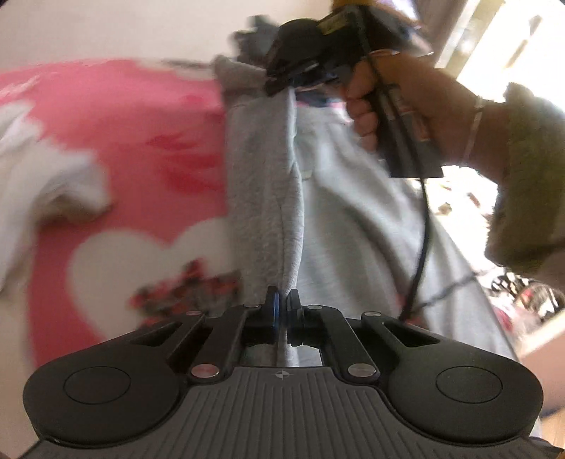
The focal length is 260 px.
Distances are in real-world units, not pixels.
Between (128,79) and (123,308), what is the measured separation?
0.445m

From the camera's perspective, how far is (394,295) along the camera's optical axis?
0.867 feet

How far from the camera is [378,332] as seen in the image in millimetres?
79

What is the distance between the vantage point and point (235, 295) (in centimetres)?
19.9

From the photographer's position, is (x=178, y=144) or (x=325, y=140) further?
(x=325, y=140)

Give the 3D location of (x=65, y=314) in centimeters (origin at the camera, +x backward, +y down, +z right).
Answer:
(-13.2, 6.0, -15.6)

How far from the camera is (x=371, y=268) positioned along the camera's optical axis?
268mm

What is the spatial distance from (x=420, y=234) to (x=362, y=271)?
0.147 m

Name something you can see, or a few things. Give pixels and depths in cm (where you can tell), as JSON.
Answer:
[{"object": "taut ridge", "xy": [268, 177]}, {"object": "pink bed cover", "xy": [141, 148], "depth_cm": 26.9}, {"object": "crumpled white garment", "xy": [42, 177]}]

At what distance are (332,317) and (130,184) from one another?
0.763ft

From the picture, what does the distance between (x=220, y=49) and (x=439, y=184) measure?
78.55 inches

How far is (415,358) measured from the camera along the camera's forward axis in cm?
6.3

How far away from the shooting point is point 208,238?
0.223m

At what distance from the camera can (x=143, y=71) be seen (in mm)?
417

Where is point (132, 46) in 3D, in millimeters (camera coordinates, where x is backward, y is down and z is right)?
(-814, -821, -682)

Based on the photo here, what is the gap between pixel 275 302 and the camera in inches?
4.63

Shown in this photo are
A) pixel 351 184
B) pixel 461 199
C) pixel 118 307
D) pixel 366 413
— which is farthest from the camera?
pixel 461 199

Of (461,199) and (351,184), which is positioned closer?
(351,184)
